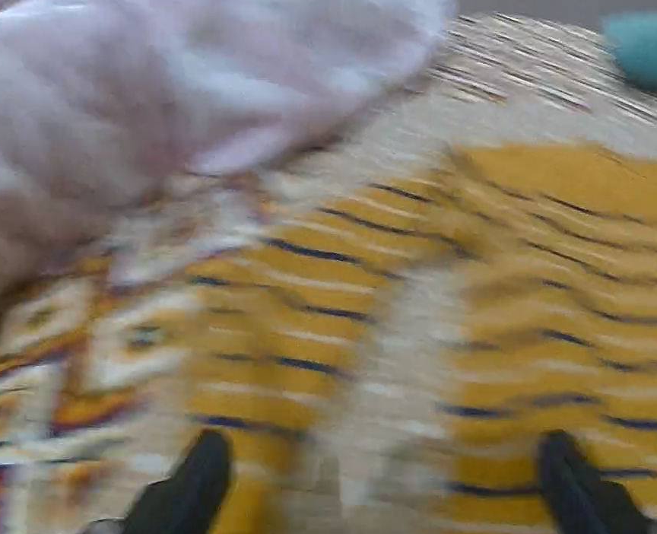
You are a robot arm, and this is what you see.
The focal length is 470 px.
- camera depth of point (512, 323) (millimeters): 237
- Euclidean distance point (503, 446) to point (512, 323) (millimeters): 74
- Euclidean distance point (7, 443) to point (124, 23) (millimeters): 334
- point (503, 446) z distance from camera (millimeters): 186
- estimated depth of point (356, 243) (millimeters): 288
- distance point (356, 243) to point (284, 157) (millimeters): 165
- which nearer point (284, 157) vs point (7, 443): point (7, 443)
